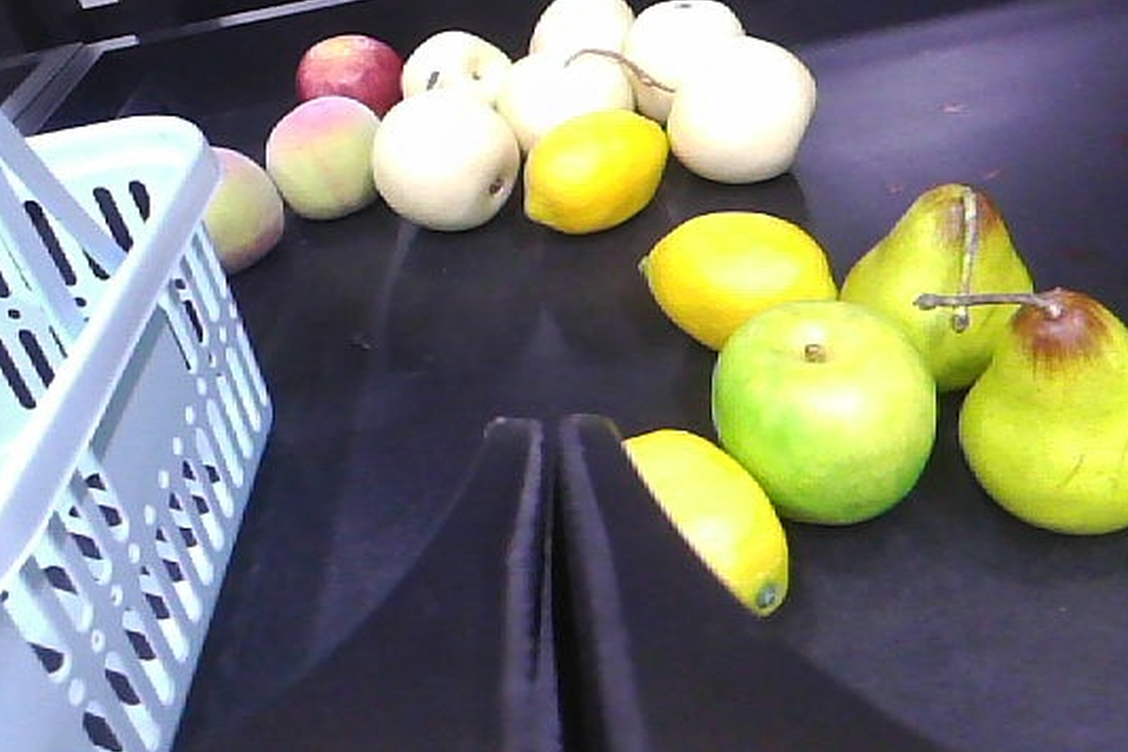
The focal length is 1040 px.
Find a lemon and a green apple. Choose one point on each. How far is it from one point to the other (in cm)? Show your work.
Lemon: pixel (715, 510), depth ≈ 35.1 cm
Green apple: pixel (826, 408), depth ≈ 35.8 cm
Offset in the image plane ≈ 5.1 cm
Depth offset = 35.8 − 35.1 = 0.7 cm
Straight-line distance = √(offset in the image plane² + depth offset²) = √(5.1² + 0.7²) = 5.1 cm
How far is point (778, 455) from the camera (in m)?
0.36
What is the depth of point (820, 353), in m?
0.38
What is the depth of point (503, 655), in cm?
7.1
